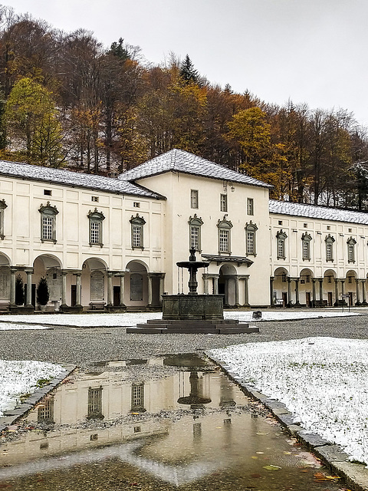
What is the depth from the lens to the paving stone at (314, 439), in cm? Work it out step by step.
Edge pixels: (298, 432), (328, 444)
Physical size across the view: about 28.4 cm
Apparent size = sqrt((328 - 298)^2 + (444 - 432)^2) = 32 px
Focal length: about 600 px
Distance from the camera = focal length * physical size / apparent size = 600 * 28.4 / 32 = 532.5 cm
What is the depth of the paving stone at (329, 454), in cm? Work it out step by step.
Edge pixels: (317, 454), (345, 453)
Physical size across the view: about 22.6 cm
Apparent size = sqrt((345 - 317)^2 + (454 - 453)^2) = 28 px
Distance from the camera = focal length * physical size / apparent size = 600 * 22.6 / 28 = 484.3 cm
